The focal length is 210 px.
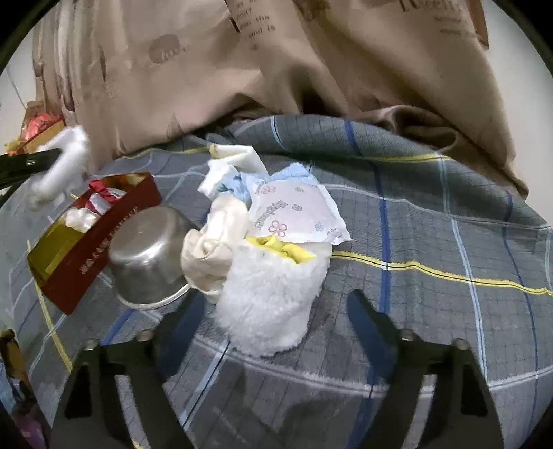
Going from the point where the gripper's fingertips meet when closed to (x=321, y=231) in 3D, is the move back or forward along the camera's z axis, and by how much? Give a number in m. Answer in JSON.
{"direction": "forward", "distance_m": 0.033}

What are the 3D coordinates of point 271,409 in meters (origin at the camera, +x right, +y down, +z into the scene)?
(-0.003, 0.106, 0.098)

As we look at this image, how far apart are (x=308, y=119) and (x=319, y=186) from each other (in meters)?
0.112

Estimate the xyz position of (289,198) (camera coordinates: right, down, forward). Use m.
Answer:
(0.011, -0.031, 0.179)

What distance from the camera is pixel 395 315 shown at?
0.447ft

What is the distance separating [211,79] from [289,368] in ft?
1.580

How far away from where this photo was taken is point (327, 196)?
0.205 meters

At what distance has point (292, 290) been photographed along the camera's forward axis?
10.8 cm

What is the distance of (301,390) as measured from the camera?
0.349ft

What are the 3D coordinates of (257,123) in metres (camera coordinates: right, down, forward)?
(-0.029, -0.173, 0.300)

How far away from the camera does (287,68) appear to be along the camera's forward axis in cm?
19.8

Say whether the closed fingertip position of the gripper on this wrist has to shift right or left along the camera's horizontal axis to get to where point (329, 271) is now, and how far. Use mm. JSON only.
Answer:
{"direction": "right", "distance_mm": 44}

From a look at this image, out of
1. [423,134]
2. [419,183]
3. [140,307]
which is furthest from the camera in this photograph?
[423,134]

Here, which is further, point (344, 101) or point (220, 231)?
point (344, 101)

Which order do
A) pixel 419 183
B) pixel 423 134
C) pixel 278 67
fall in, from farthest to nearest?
pixel 423 134 > pixel 419 183 > pixel 278 67

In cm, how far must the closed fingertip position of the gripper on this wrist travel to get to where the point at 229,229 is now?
5.1

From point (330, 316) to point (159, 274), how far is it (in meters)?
0.144

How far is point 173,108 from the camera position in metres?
0.379

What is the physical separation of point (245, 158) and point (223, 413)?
23.9cm

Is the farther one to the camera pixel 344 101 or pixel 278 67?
pixel 344 101

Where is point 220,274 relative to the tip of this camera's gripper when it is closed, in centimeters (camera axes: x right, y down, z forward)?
(-3.8, -1.0, 0.9)

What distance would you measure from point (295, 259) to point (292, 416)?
0.322 ft

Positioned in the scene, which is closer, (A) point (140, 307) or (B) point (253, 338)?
(B) point (253, 338)

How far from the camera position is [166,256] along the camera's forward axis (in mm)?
166

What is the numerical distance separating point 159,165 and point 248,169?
29.7 cm

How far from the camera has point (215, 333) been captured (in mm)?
143

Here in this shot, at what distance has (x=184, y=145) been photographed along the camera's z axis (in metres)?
0.433
